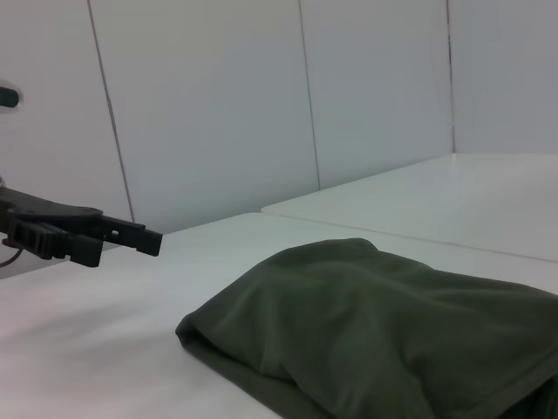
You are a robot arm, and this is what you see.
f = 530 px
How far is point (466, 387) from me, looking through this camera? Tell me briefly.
0.320 m, roughly.
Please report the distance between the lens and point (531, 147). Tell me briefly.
1.171 m, roughly.
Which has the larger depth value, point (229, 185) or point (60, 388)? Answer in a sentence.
I'd go with point (229, 185).
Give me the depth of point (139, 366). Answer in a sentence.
It's about 0.441 m away.
